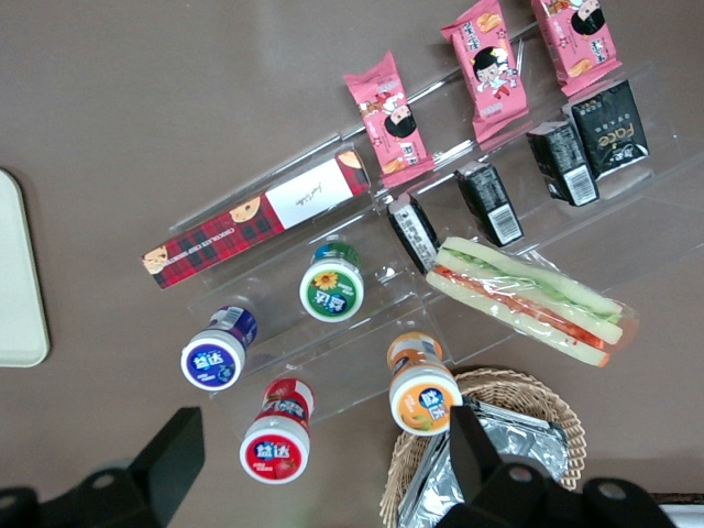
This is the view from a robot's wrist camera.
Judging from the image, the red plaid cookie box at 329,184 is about 9.3 inches long.
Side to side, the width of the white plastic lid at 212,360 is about 2.1 inches.
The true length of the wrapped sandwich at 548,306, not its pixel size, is 6.0 inches.
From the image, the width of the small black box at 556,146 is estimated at 1.4 inches.
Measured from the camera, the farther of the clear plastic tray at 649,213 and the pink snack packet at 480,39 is the clear plastic tray.
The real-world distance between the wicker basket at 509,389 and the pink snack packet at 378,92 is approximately 16.3 inches.
